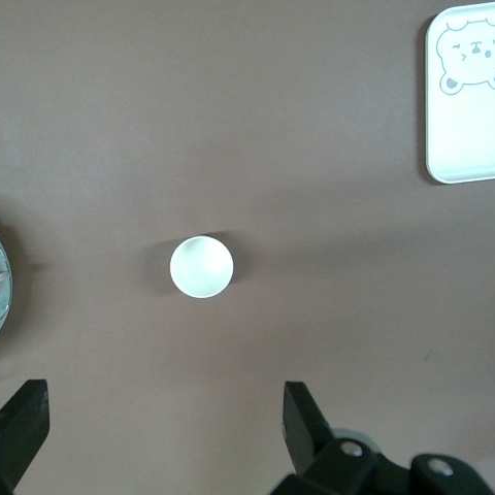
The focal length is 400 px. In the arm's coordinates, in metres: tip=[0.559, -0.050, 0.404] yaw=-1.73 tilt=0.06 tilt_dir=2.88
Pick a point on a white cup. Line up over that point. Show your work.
White cup: pixel (202, 262)
Spot straight below the gripper: (184, 263)
Gap right in the image ≈ 0.022 m
Gap up in the image ≈ 0.002 m
Image right, in the arm's axes = (cos(yaw), sin(yaw)) = (cos(-1.73), sin(-1.73)) = (-0.159, -0.987)
Image up, in the arm's axes = (-sin(yaw), cos(yaw)) = (0.987, -0.159)
Move = gap right · image right + gap up · image up = 0.022 · (-0.159, -0.987) + 0.002 · (0.987, -0.159) = (-0.002, -0.022) m
Target = tip + move = (0.559, -0.050) + (-0.002, -0.022) = (0.557, -0.072) m
Distance to move = √((-0.002)² + (-0.022)²) = 0.022 m
Already lined up (within 0.02 m)? 0.022 ≥ 0.02, so no
